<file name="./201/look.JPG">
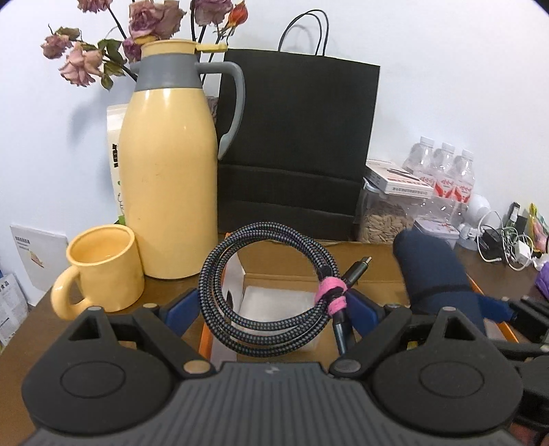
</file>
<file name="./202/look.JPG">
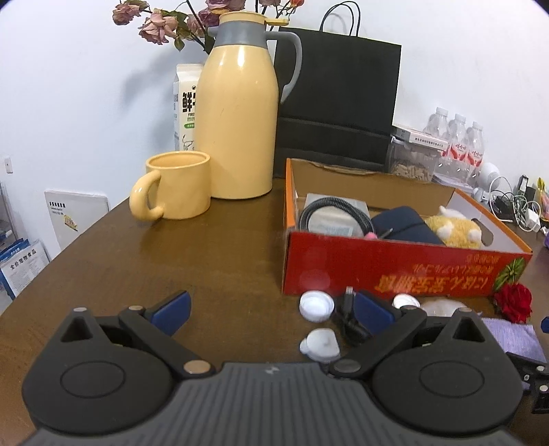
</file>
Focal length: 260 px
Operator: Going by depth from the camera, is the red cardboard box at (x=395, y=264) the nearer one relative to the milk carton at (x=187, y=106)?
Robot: Yes.
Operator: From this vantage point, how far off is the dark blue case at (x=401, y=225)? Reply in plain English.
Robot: The depth of the dark blue case at (x=401, y=225) is 292 millimetres.
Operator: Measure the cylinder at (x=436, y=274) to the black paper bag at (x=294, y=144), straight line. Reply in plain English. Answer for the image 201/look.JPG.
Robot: The distance separating the cylinder at (x=436, y=274) and the black paper bag at (x=294, y=144) is roughly 305 millimetres.
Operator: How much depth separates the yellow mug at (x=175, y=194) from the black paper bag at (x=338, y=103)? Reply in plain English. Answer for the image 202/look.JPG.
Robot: Measured from the camera, the black paper bag at (x=338, y=103) sits behind the yellow mug at (x=175, y=194) by 131 millimetres.
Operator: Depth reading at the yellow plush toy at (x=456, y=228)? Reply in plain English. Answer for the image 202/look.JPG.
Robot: Judging by eye, the yellow plush toy at (x=456, y=228) is 276 millimetres from the camera.
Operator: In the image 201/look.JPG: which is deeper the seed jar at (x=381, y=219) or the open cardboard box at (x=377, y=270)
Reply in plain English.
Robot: Between the seed jar at (x=381, y=219) and the open cardboard box at (x=377, y=270), the more distant from the lens is the seed jar.
